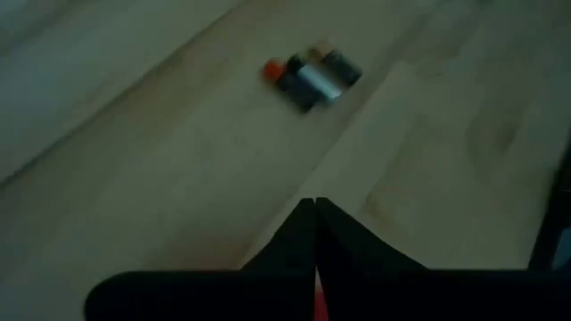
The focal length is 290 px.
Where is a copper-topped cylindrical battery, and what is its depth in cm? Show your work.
Pixel: (324, 53)
Opposite edges: (315, 44), (357, 81)
Apparent span = √((357 - 315)² + (81 - 44)²) = 56 px
True span ≈ 5.1 cm
Distance from the camera = focal length · true span / apparent span = 290 · 5.1 / 56 = 26.4 cm
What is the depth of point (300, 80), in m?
0.226
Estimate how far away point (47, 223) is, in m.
0.164
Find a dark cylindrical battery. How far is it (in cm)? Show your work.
Pixel: (292, 85)
Opposite edges: (268, 62), (314, 104)
Apparent span = √((314 - 268)² + (104 - 62)²) = 62 px
True span ≈ 5.0 cm
Distance from the camera = focal length · true span / apparent span = 290 · 5.0 / 62 = 23.4 cm
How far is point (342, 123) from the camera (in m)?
0.239
